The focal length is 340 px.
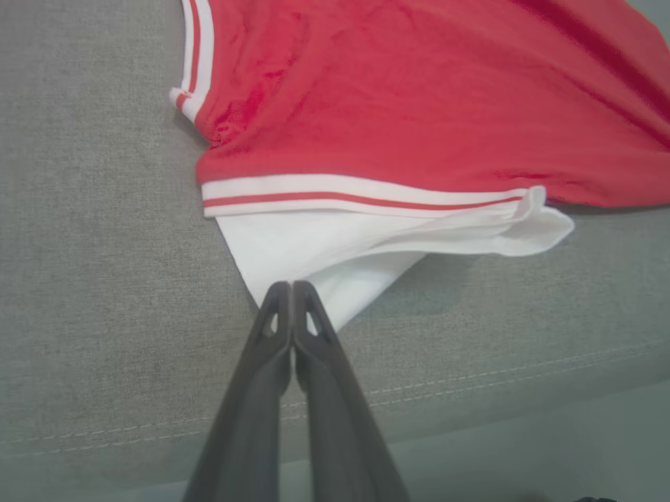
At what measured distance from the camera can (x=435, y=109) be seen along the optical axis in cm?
20.8

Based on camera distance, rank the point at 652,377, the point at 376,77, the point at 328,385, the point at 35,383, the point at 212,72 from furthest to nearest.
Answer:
1. the point at 652,377
2. the point at 376,77
3. the point at 212,72
4. the point at 35,383
5. the point at 328,385

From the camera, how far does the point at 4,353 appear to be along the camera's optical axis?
120 mm

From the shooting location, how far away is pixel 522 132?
0.219m

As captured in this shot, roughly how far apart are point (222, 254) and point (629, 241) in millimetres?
261

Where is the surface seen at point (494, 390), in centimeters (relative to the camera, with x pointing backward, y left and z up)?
(-18.9, -8.6, -7.6)

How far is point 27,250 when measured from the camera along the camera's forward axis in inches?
5.14

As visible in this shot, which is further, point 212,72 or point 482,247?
point 212,72

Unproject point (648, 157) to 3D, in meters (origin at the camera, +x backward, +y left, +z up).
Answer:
(-0.232, -0.200, 0.060)

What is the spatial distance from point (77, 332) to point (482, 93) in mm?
255

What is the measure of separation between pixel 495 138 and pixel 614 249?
0.110 metres

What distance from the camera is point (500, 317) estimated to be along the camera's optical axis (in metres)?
0.197

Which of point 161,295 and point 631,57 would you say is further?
point 631,57

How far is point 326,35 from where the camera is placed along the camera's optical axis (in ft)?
0.647

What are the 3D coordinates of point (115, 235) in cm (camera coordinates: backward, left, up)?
(-14.3, 9.8, 0.7)

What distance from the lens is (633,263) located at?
236 mm

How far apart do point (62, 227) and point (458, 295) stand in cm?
19.8

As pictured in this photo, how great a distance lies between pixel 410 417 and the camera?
17.2 cm

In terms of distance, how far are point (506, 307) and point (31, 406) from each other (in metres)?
0.235

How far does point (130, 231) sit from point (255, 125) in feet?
0.256

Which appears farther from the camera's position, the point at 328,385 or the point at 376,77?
the point at 376,77

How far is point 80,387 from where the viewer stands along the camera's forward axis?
5.00 inches

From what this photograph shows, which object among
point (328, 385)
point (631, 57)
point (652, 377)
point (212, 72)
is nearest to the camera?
point (328, 385)
